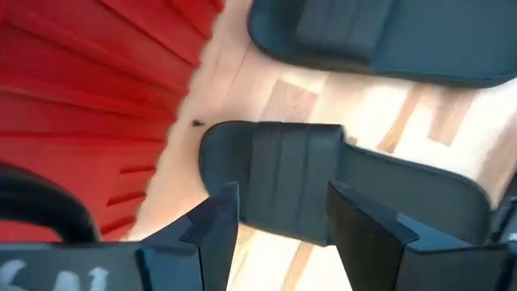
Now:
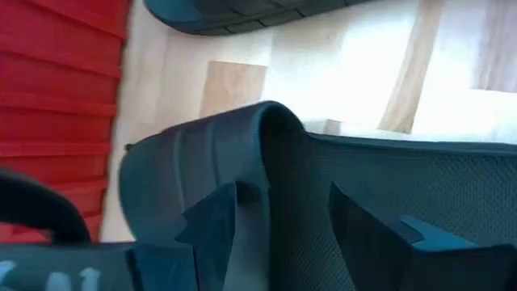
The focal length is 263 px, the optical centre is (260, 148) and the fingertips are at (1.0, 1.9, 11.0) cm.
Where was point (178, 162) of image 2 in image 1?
[274, 147]
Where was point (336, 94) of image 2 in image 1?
[358, 122]
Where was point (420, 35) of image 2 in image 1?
[408, 104]
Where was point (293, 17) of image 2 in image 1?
[345, 71]
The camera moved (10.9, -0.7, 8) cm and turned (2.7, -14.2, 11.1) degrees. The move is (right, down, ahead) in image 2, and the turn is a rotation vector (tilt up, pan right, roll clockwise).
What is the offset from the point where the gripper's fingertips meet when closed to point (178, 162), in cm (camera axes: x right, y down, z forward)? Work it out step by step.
In image 1: (274, 147)
Lens distortion: small
Corrected for the turn = (274, 147) rotated by (-2.7, 14.2, -11.1) degrees = (342, 150)
Shift in x = 342 - 178 = 164 px
Pixels from centre = 342 - 260 = 82 px
Depth = (focal length × move right - pixels from centre × move ahead) / shift = (263 × 10.9 - 82 × 8) / 164 = (2866.7 - 656) / 164 = 2210.7 / 164 = 13.5 cm
Right of the camera = (x - centre x) × depth / focal length = (178 - 260) × 13.5 / 263 = -4.2 cm
Down from the camera = (y - centre y) × depth / focal length = (162 - 148) × 13.5 / 263 = 0.7 cm
Offset = (right, down, depth) - fingertips = (-4.2, 0.7, 13.5) - (1.0, 1.9, 11.0) = (-5.2, -1.2, 2.5) cm
Between the fingers? no
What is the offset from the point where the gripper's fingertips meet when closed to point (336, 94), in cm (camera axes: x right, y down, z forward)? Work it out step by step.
In image 1: (358, 122)
Lens distortion: small
Corrected for the turn = (358, 122) rotated by (-2.7, 14.2, -11.1) degrees = (433, 104)
Shift in x = 433 - 336 = 97 px
Pixels from centre = 433 - 260 = 173 px
Depth = (focal length × move right - pixels from centre × move ahead) / shift = (263 × 10.9 - 173 × 8) / 97 = (2866.7 - 1384) / 97 = 1482.7 / 97 = 15.3 cm
Right of the camera = (x - centre x) × depth / focal length = (336 - 260) × 15.3 / 263 = 4.4 cm
Down from the camera = (y - centre y) × depth / focal length = (94 - 148) × 15.3 / 263 = -3.1 cm
Offset = (right, down, depth) - fingertips = (4.4, -3.1, 15.3) - (1.0, 1.9, 11.0) = (3.4, -5.0, 4.3) cm
Between the fingers? no
